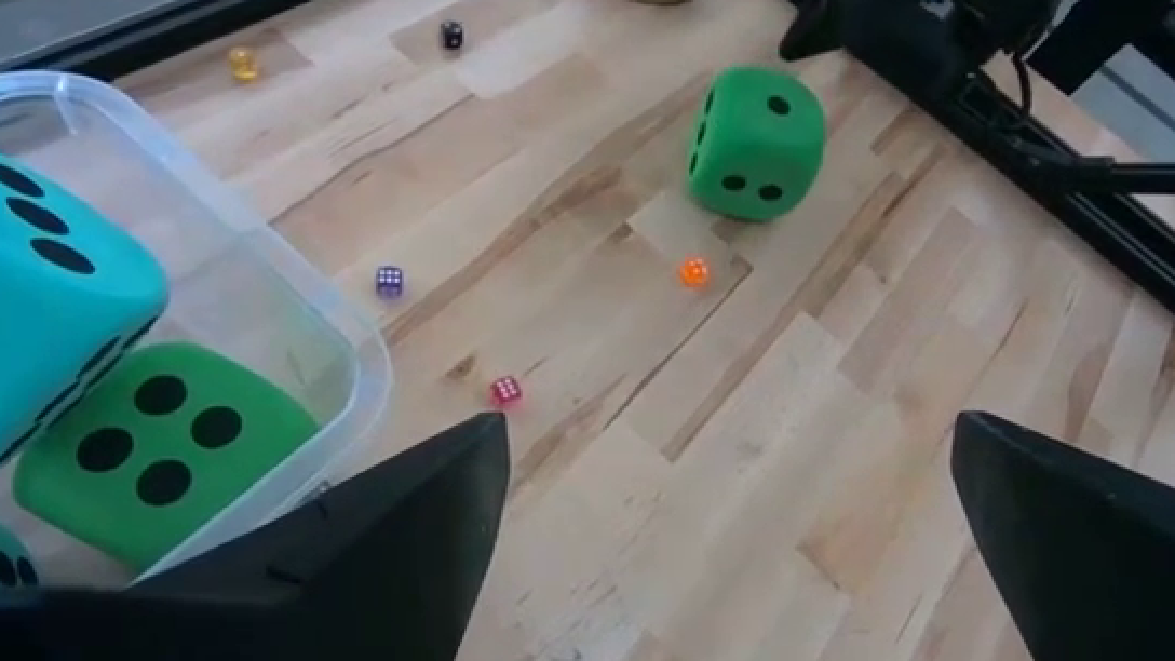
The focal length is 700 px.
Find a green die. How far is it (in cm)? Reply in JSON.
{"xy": [761, 122], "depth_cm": 44.6}
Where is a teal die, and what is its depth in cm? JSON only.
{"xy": [70, 277], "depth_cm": 20.0}
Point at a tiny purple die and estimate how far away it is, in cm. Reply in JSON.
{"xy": [392, 275], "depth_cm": 40.1}
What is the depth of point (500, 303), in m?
0.427
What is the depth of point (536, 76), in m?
0.524
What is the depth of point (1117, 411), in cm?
54.8
